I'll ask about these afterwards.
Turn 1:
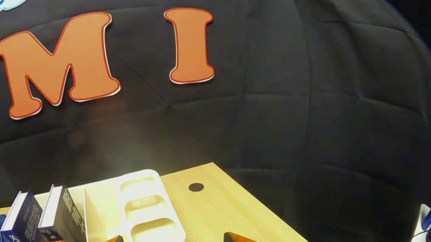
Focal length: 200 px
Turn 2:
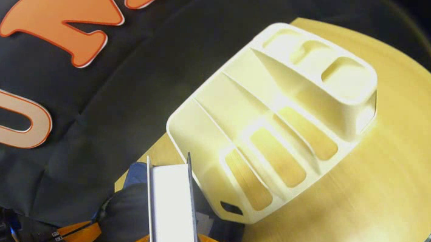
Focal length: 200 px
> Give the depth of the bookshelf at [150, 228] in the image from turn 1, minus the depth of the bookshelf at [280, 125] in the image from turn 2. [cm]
-16.4 cm
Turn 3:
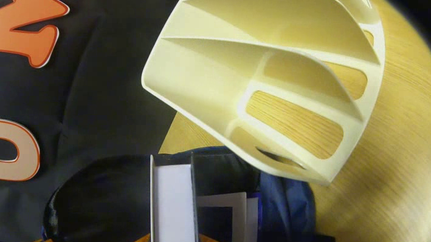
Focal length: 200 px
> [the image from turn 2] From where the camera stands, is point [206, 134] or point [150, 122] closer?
Point [206, 134]
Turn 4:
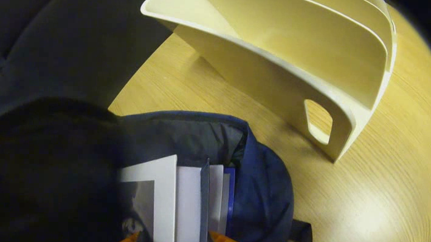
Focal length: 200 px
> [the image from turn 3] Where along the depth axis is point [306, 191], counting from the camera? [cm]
Around 24.3 cm
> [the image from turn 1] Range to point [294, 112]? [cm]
Around 76.5 cm
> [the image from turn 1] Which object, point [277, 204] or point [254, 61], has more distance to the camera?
Point [277, 204]
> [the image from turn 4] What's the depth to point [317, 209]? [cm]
Around 20.0 cm
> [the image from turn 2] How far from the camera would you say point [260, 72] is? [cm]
Around 40.2 cm
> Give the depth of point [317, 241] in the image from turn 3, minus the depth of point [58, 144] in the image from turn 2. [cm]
-27.0 cm
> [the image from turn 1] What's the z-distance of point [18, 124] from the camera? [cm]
Around 36.3 cm
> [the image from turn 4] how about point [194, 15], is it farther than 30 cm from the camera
No
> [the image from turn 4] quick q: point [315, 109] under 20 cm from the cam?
No
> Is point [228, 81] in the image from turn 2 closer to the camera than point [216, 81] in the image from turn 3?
No
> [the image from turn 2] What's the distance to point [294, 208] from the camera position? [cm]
Around 32.9 cm
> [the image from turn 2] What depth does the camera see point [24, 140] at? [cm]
Around 38.9 cm
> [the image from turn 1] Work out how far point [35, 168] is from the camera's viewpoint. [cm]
Around 43.3 cm
